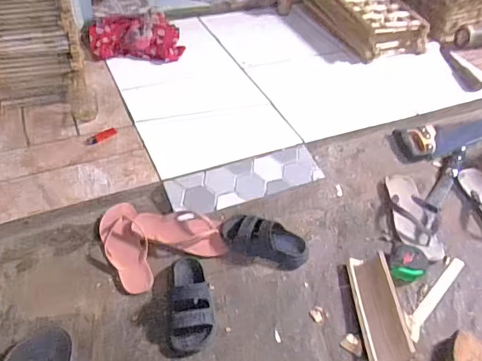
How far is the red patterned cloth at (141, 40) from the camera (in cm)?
145.2
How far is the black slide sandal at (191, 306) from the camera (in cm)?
82.7
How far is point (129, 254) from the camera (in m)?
0.914
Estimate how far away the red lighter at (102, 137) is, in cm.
111.8
